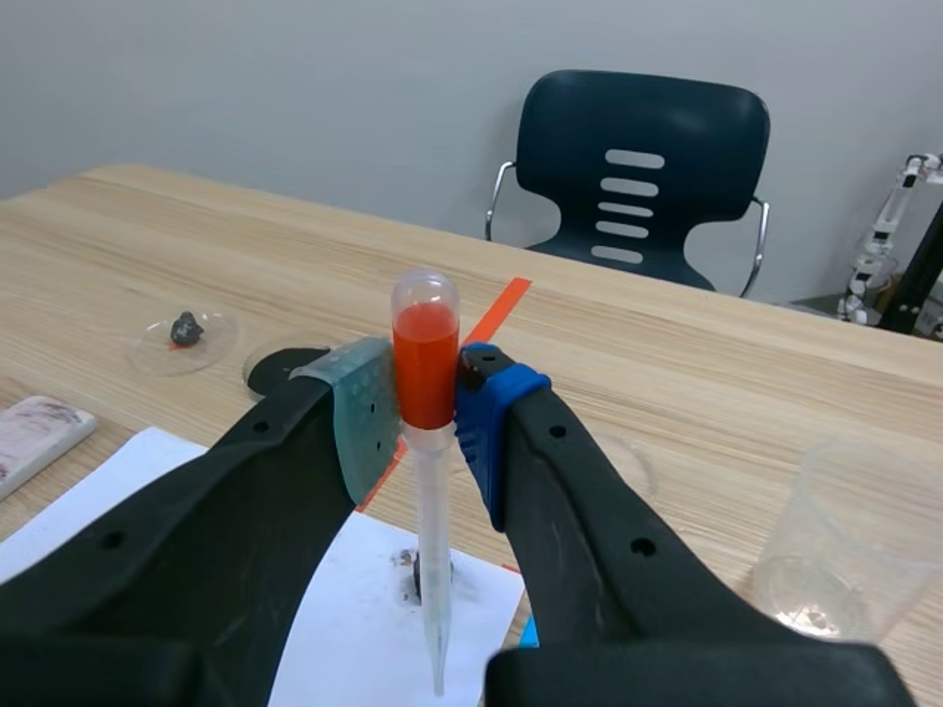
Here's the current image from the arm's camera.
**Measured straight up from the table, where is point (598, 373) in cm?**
around 0.0 centimeters

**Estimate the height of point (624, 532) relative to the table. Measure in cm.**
around 25.9 centimeters

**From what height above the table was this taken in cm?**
around 31.4 centimeters

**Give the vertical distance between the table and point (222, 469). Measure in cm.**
around 26.1 centimeters

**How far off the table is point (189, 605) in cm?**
around 25.4 centimeters

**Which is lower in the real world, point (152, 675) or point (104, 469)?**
point (104, 469)

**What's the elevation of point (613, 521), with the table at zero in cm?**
around 25.8 centimeters

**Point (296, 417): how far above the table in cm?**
around 25.6 centimeters

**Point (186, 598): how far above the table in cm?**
around 25.6 centimeters

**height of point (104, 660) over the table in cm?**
around 26.9 centimeters

